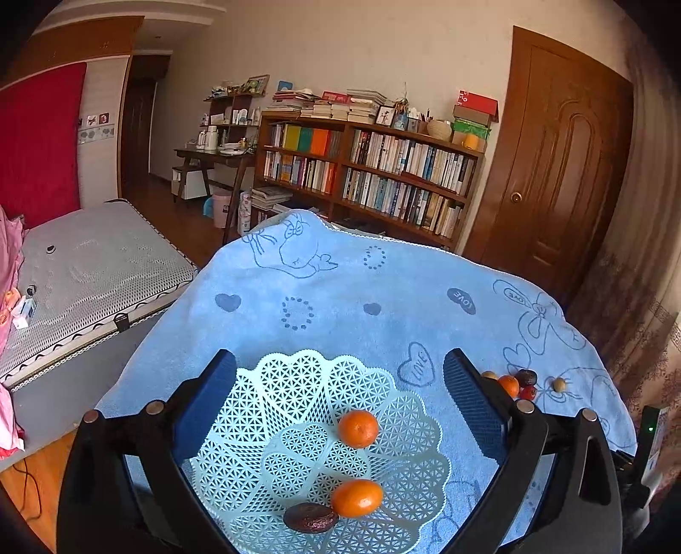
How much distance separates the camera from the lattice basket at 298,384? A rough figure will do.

0.26 meters

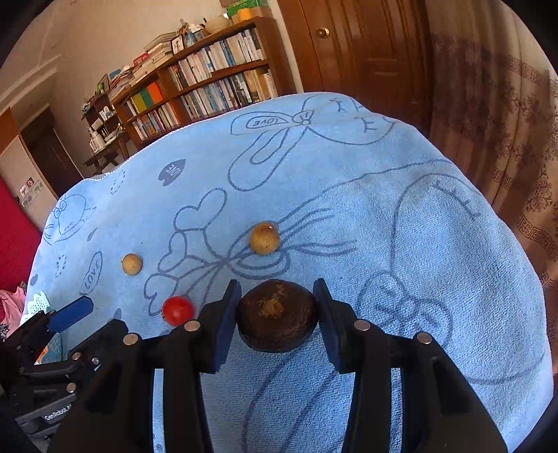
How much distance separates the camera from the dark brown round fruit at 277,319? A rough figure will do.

0.09 meters

